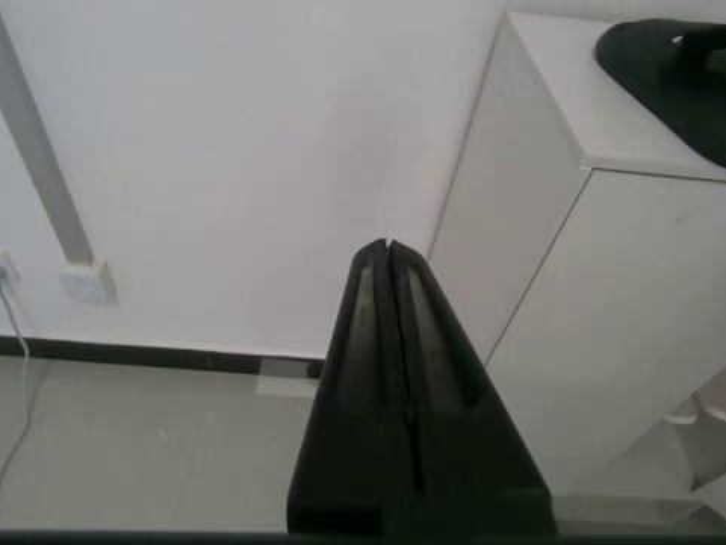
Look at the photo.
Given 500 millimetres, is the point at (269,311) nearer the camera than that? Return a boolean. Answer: False
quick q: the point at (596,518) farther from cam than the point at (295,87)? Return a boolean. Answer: True
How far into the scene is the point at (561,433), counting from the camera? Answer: 539 millimetres
